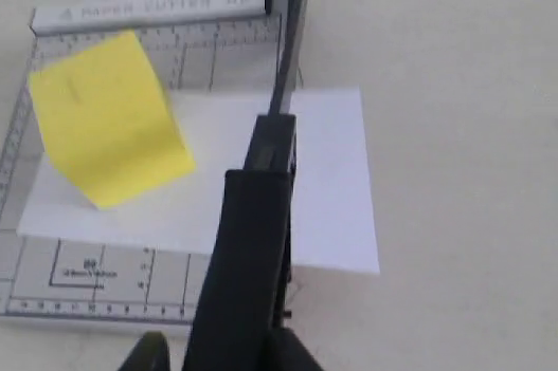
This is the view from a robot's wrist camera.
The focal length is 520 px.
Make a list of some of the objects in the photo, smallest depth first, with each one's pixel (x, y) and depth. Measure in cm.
- yellow sticky note pad: [105, 117]; 24.2 cm
- white paper: [333, 211]; 26.1 cm

